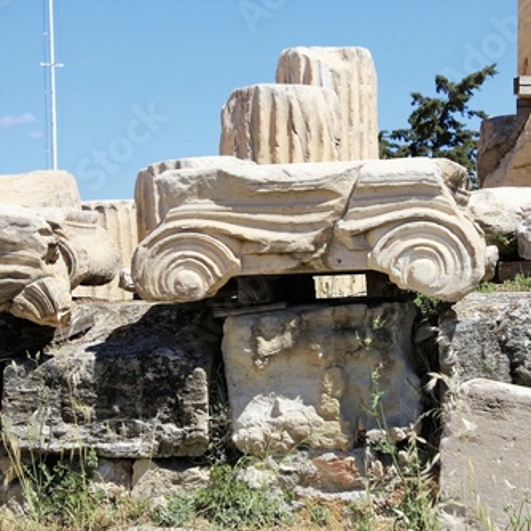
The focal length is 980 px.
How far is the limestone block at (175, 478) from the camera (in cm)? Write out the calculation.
Endpoints: (131, 475), (206, 482)
Physical size ≈ 29.5 cm
Apparent size = √((206 − 131)² + (482 − 475)²) = 75 px
Distance = focal length × physical size / apparent size = 980 × 29.5 / 75 = 385.5 cm
